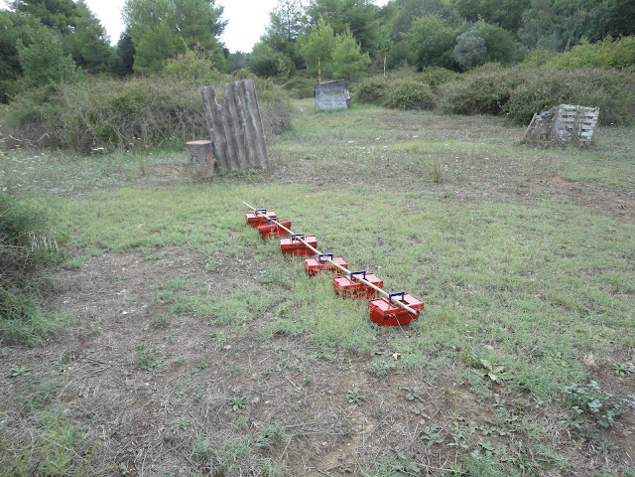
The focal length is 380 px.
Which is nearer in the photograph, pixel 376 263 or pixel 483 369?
pixel 483 369

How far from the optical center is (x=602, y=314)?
306cm

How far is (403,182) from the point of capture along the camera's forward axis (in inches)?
279

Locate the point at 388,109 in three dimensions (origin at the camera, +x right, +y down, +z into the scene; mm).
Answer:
(3541, -6414, 19203)

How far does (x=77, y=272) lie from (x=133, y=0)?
39.8 meters

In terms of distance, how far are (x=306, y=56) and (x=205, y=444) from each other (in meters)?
31.1

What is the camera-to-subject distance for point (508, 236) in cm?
462

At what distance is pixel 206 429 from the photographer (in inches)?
80.9

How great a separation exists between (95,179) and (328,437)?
741 centimetres

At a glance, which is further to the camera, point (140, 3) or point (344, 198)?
point (140, 3)

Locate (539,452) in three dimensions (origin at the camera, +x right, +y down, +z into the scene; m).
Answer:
(1.11, 1.07, 1.93)

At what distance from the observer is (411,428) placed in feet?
6.82

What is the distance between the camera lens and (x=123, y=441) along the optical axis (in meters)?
1.98

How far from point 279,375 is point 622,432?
6.28 feet

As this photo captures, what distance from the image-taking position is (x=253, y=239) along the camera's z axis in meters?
4.68

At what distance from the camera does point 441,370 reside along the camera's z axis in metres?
2.50

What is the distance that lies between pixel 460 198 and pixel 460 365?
4.10 metres

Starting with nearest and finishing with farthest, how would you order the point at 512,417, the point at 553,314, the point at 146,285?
the point at 512,417, the point at 553,314, the point at 146,285

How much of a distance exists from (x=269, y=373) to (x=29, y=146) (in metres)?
11.4

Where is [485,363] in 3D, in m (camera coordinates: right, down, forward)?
(1.10, 0.81, 2.52)

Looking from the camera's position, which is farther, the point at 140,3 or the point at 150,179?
the point at 140,3

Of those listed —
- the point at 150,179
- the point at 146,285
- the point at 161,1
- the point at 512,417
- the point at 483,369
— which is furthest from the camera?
the point at 161,1

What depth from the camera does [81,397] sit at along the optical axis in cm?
226
